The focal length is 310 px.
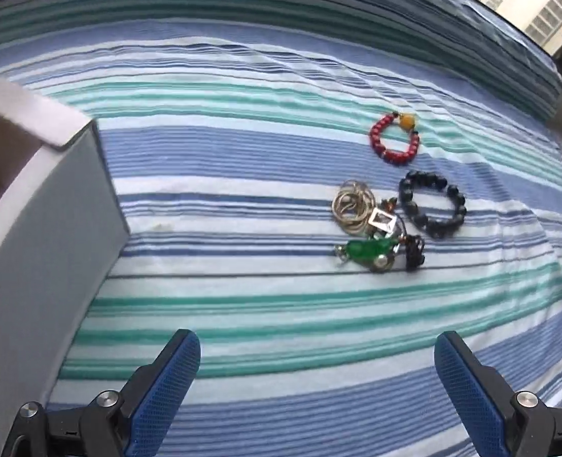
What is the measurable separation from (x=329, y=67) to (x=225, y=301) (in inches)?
11.30

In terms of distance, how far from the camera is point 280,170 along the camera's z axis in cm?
24.1

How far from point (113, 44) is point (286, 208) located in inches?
11.08

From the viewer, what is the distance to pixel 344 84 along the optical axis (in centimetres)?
32.0

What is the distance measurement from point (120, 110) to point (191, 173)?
9.9 cm

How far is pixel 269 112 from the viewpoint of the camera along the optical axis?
269 millimetres

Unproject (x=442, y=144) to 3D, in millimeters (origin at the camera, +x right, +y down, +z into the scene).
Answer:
(183, -100, 319)

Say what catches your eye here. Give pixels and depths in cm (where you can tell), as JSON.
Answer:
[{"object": "striped bedsheet", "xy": [268, 155], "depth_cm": 24.5}, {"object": "black bead bracelet", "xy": [432, 210]}, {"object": "red bead bracelet", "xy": [395, 136]}, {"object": "green pendant", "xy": [366, 252], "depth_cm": 21.8}, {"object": "white open box", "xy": [39, 196]}]

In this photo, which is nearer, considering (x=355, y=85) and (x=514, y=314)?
(x=514, y=314)

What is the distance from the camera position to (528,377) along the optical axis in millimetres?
203

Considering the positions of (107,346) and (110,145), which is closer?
(107,346)

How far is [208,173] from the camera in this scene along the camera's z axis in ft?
0.73

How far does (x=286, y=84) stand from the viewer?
0.964 feet

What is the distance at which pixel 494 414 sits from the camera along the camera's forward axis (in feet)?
0.18

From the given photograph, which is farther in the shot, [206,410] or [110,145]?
[110,145]

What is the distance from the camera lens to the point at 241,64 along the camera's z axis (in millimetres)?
295

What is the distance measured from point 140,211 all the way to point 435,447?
26.4 cm

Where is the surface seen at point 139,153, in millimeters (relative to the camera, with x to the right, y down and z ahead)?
(-109, -58, 219)
